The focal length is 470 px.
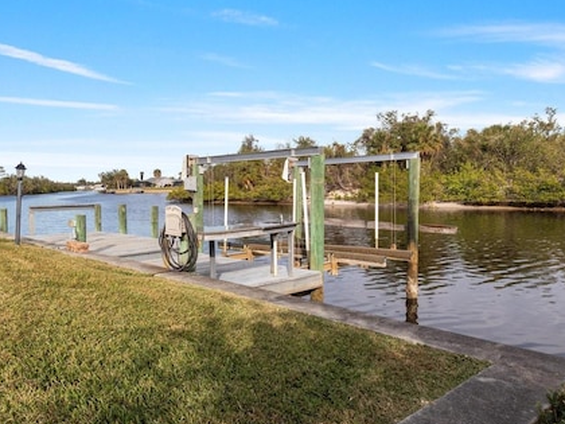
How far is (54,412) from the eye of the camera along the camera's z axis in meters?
3.00

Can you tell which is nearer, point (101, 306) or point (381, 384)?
point (381, 384)

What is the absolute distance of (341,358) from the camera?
14.3ft

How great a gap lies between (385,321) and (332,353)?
4.73 feet

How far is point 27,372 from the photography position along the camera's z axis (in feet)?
11.3

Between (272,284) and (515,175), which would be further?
(515,175)

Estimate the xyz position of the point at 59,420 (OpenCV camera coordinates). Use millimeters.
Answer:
(-1462, 1374, 2926)

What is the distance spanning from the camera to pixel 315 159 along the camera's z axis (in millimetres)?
9543

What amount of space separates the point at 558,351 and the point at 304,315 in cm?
615

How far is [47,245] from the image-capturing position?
13188mm

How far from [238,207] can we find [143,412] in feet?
174

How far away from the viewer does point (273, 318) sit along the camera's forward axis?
18.1 ft

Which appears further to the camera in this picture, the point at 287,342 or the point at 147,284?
the point at 147,284

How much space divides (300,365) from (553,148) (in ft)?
169

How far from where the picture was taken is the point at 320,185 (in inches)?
381

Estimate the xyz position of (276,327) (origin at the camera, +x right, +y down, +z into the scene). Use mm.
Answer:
(-77, 1268, 5161)

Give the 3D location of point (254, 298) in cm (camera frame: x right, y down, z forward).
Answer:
(-41, 124, 677)

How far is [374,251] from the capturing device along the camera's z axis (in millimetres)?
12968

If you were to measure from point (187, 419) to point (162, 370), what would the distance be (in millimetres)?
749

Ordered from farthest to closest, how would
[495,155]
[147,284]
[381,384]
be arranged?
[495,155], [147,284], [381,384]

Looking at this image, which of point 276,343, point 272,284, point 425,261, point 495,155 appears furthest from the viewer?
point 495,155

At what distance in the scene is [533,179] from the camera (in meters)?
43.9

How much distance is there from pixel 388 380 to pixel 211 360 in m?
1.48
